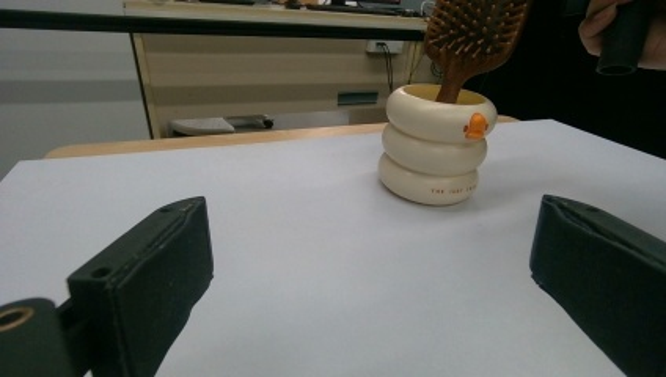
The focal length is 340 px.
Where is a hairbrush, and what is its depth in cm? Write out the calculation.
Position in the image: (475, 27)
Opposite edges: (426, 51), (512, 51)
Size in pixels = 512 - 426 = 86 px
Physical size: about 7.5 cm
Distance = focal length * physical size / size in pixels = 340 * 7.5 / 86 = 29.7 cm
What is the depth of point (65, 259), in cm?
23.3
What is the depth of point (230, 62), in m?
1.34
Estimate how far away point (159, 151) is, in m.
0.40
